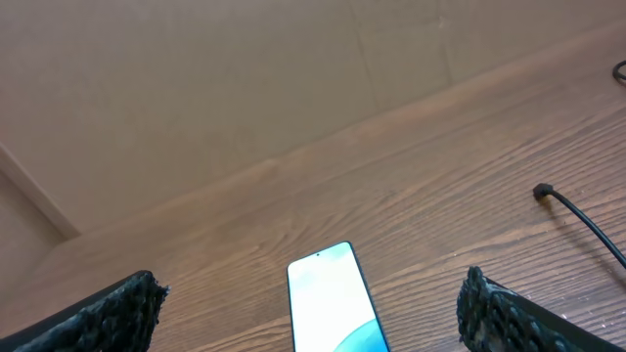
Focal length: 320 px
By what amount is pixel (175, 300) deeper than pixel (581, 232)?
Approx. 11.4 cm
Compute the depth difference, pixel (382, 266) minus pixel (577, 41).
Approx. -25.3 cm
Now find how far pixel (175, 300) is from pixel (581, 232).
Approx. 41.6 cm
